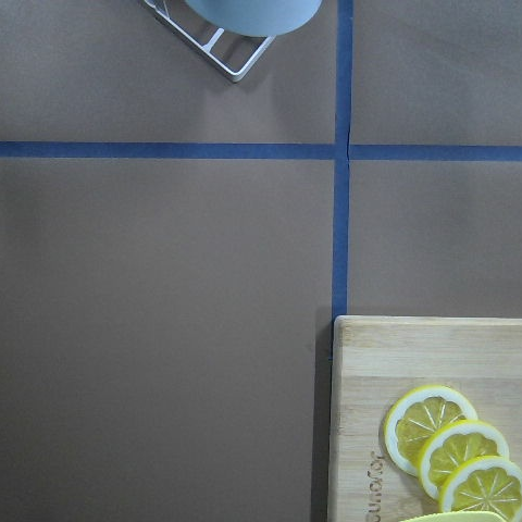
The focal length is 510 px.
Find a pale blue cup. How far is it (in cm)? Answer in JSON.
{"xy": [244, 16], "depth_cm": 22.3}
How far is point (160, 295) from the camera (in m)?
0.330
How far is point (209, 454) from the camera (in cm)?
33.5
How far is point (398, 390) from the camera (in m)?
0.319
